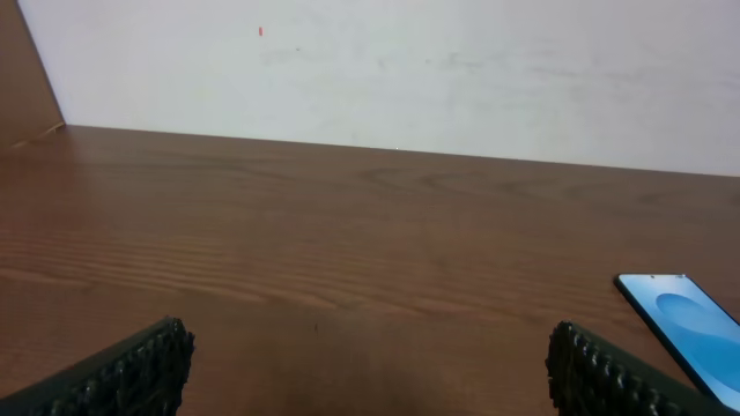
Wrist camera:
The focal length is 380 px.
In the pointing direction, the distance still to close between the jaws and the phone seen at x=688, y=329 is 16.4cm.
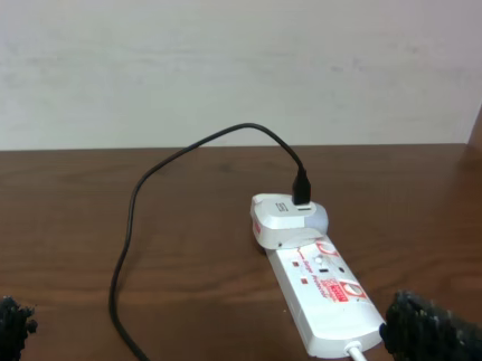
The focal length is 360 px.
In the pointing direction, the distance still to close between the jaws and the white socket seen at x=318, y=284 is 18.2cm.
